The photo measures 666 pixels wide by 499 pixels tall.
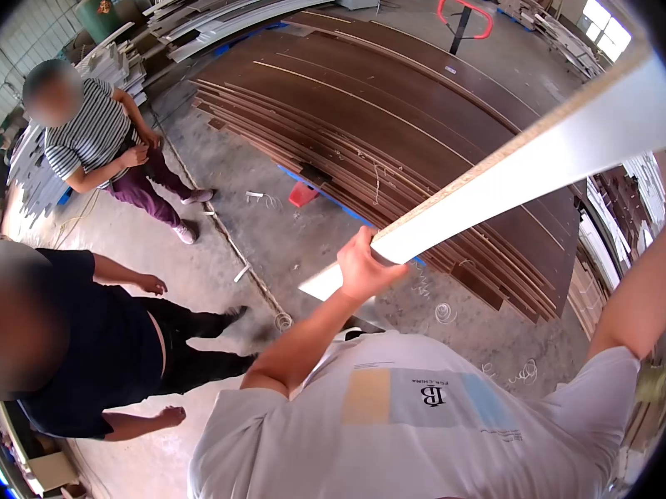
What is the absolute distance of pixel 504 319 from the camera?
60.12 inches

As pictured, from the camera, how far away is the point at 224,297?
1.523m

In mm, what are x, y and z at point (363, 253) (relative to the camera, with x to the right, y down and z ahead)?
(50, 6, 421)

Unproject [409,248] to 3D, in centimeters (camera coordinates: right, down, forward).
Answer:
(11.2, -0.1, 36.6)

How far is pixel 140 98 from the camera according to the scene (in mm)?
1550

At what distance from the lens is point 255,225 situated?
5.415ft

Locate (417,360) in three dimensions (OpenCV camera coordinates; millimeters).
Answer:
(117, 151, 315)

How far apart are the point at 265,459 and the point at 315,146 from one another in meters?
0.932

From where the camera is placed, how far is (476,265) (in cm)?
85.4

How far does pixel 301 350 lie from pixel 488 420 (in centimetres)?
32.2

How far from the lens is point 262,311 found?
58.78 inches

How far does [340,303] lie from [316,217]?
1.264 metres

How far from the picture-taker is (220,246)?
1589mm

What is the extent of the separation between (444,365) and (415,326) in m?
1.297

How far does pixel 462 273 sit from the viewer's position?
0.873 m

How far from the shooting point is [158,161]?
3.504 feet

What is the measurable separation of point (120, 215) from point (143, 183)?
1037 mm

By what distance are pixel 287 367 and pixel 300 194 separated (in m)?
1.325
